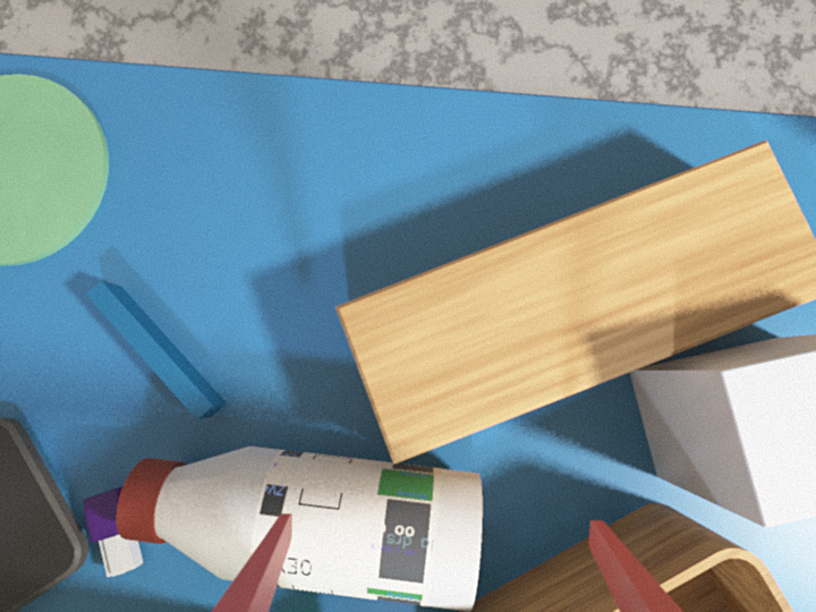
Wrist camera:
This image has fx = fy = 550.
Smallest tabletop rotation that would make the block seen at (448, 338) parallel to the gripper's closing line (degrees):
22
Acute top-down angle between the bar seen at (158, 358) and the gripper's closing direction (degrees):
45
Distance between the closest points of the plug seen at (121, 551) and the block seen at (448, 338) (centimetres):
11.1
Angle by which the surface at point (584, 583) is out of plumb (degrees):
0
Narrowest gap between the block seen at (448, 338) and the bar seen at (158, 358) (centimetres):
6.3
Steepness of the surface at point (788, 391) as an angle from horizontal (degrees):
0
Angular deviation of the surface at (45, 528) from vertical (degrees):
90
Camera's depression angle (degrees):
83
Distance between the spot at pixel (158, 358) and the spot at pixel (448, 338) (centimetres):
12.1
